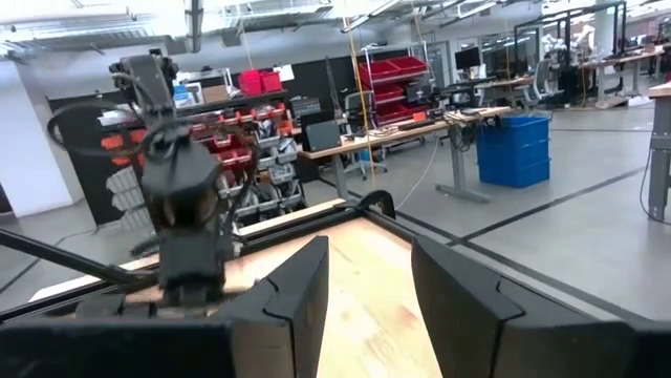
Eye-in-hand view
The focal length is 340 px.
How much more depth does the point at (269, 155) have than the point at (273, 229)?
1.51 meters

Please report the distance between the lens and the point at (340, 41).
5.36 meters

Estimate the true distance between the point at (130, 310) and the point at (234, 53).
5.28 meters

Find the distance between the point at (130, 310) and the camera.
0.30 meters

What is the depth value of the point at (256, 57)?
5.03 meters

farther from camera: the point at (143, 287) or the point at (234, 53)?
the point at (234, 53)

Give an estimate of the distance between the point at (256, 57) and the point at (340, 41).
1.36 meters

